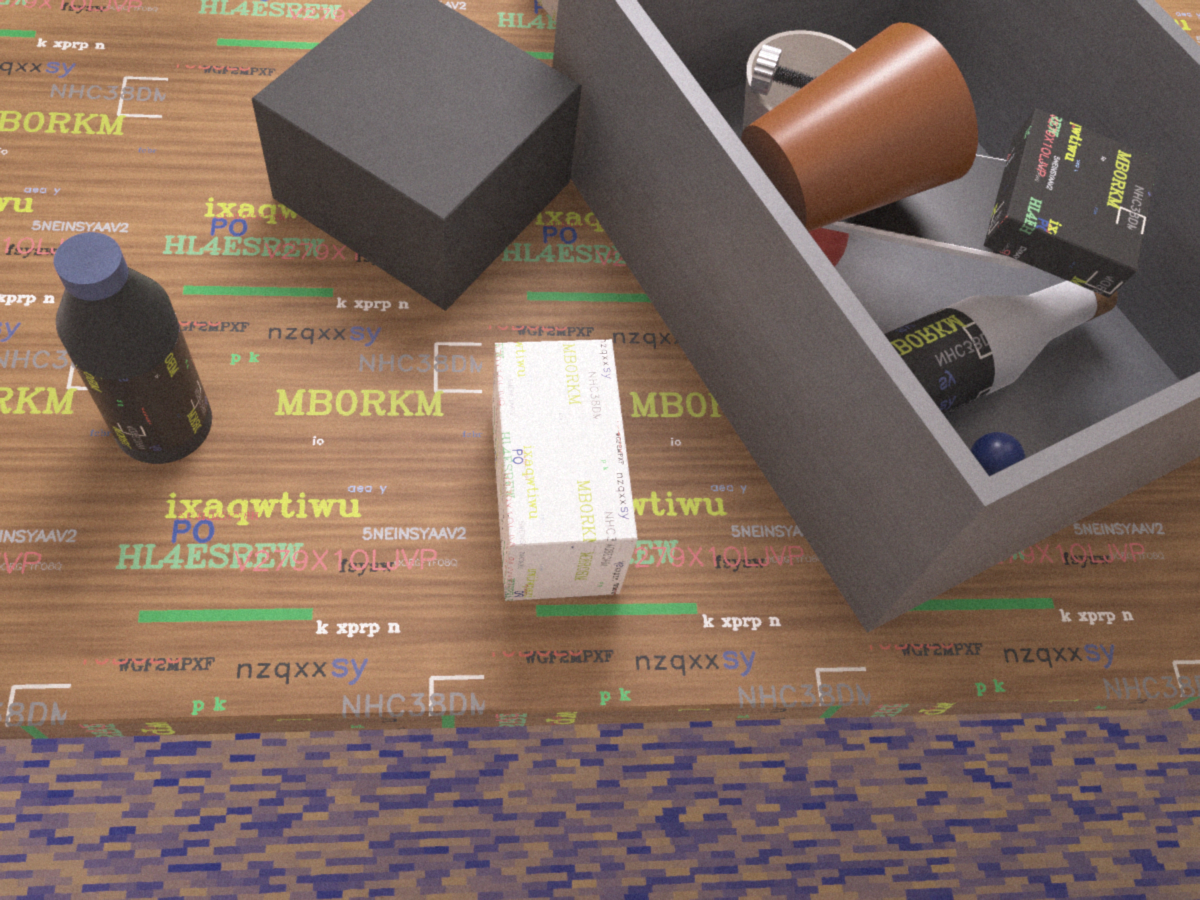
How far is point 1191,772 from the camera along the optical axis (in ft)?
5.031

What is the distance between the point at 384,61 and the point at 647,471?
0.295 meters

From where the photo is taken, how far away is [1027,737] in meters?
1.532

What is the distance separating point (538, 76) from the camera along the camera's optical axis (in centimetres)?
71.5

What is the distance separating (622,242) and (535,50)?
190 mm

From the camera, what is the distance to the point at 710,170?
619 mm

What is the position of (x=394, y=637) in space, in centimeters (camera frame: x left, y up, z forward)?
(11.2, -10.2, 63.4)

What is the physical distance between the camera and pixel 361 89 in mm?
695

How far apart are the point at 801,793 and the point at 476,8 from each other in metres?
1.029

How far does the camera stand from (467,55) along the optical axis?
71.7 centimetres

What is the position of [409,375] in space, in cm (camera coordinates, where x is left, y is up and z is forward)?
(11.6, 4.5, 71.2)

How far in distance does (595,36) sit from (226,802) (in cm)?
106.6

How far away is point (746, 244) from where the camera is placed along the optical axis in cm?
61.5

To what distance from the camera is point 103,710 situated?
600mm

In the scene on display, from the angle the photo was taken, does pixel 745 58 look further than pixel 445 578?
Yes

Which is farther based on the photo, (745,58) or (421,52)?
(745,58)

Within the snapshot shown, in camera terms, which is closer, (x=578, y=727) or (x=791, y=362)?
(x=791, y=362)
